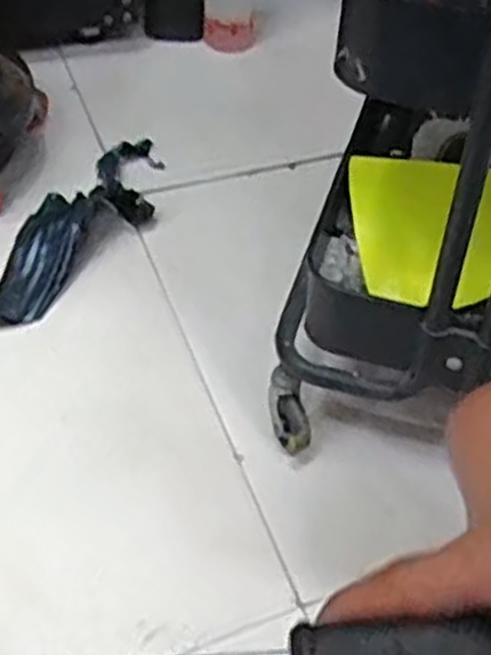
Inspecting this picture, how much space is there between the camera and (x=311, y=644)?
1.064 feet

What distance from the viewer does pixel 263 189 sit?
1215 millimetres

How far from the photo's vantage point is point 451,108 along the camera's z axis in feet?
2.095

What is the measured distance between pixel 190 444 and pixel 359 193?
0.311 meters

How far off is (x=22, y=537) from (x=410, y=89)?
1.737 ft

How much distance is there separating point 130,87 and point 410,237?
2.269ft

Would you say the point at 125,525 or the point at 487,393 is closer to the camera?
the point at 487,393

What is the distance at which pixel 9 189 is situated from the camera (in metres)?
1.211

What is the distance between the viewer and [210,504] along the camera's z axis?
89.0cm

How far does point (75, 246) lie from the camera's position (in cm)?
111.3

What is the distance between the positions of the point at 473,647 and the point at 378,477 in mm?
624

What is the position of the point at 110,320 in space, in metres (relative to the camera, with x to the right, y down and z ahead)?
(-0.155, -0.011, 1.050)

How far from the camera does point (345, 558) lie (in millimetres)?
868

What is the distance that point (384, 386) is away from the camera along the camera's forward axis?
85.5 centimetres

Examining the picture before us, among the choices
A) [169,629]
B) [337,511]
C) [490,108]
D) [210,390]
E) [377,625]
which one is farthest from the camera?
[210,390]

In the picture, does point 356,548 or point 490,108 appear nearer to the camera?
point 490,108

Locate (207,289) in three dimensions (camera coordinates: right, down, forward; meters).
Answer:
(-0.046, -0.048, 1.093)

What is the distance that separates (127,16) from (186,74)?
13.9 centimetres

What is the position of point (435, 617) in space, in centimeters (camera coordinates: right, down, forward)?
(6.6, 9.8, 31.4)

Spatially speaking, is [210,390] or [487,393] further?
[210,390]

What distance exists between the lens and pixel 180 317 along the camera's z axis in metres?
1.064

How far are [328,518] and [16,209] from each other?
1.975 ft

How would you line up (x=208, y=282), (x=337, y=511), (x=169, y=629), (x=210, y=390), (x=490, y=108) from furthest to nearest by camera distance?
(x=208, y=282) > (x=210, y=390) > (x=337, y=511) > (x=169, y=629) > (x=490, y=108)
